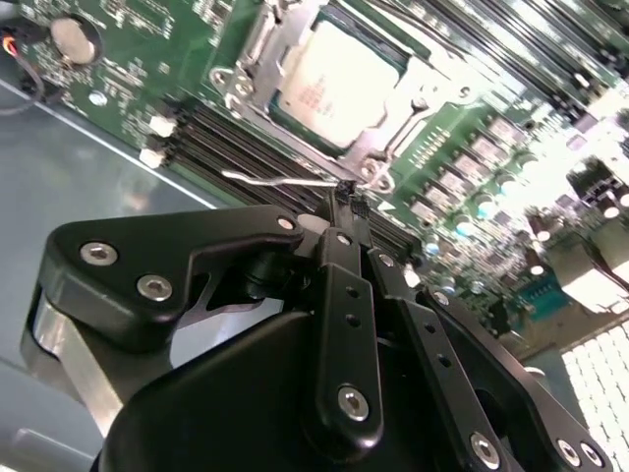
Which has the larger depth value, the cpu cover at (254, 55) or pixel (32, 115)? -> Pixel (32, 115).
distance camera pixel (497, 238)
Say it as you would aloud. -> Twenty centimetres.
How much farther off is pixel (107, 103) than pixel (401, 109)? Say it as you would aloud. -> Three centimetres.
